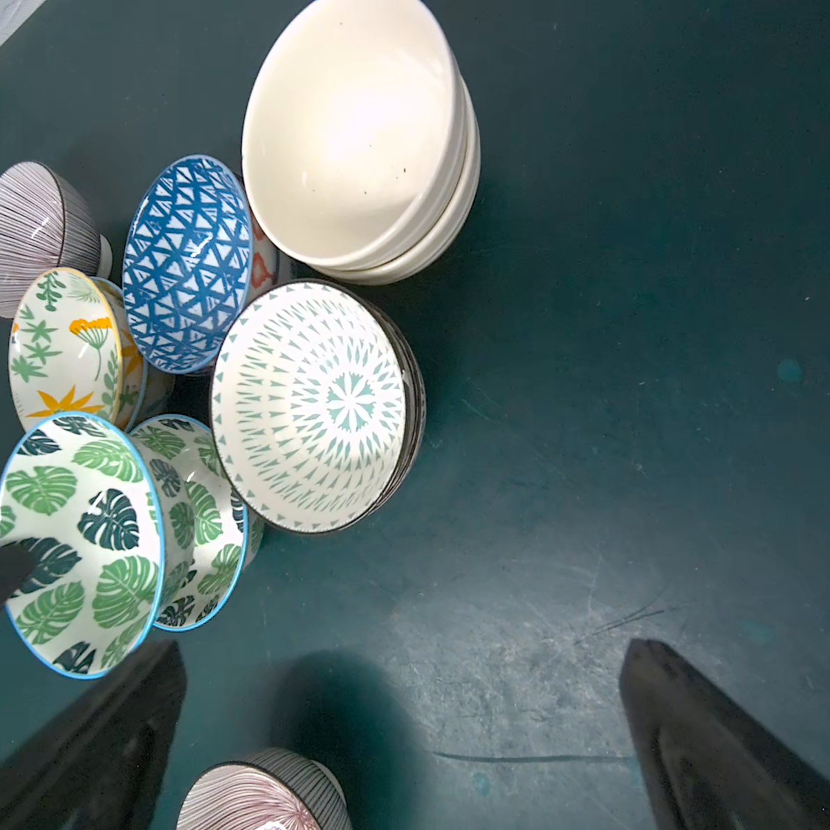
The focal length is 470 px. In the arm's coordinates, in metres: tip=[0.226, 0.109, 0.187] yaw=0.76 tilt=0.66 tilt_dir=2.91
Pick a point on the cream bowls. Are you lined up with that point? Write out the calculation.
Cream bowls: at (361, 137)
Where the gripper would land, going straight down: (511, 532)
Offset right in the picture ~ -0.072 m
Offset up in the picture ~ 0.207 m
Picture right, in the arm's axes = (cos(yaw), sin(yaw)) = (cos(0.76), sin(0.76)) = (0.725, 0.689)
Picture up, in the arm's axes = (-sin(yaw), cos(yaw)) = (-0.689, 0.725)
Move = offset right * picture right + offset up * picture up = -0.072 * (0.725, 0.689) + 0.207 * (-0.689, 0.725) = (-0.195, 0.100) m
New position = tip + move = (0.226, 0.109) + (-0.195, 0.100) = (0.031, 0.209) m
Distance to move = sqrt((-0.195)**2 + 0.100**2) = 0.219 m
Lined up (within 0.02 m)? 0.219 >= 0.02, so no
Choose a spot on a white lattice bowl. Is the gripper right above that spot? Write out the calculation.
White lattice bowl: at (310, 406)
Where the gripper would land, going straight down: (511, 532)
Offset right in the picture ~ -0.115 m
Offset up in the picture ~ 0.068 m
Picture right, in the arm's axes = (cos(yaw), sin(yaw)) = (cos(0.76), sin(0.76)) = (0.725, 0.689)
Picture up, in the arm's axes = (-sin(yaw), cos(yaw)) = (-0.689, 0.725)
Move = offset right * picture right + offset up * picture up = -0.115 * (0.725, 0.689) + 0.068 * (-0.689, 0.725) = (-0.130, -0.030) m
New position = tip + move = (0.226, 0.109) + (-0.130, -0.030) = (0.096, 0.079) m
Distance to move = sqrt((-0.130)**2 + (-0.030)**2) = 0.133 m
Lined up (within 0.02 m)? 0.133 >= 0.02, so no
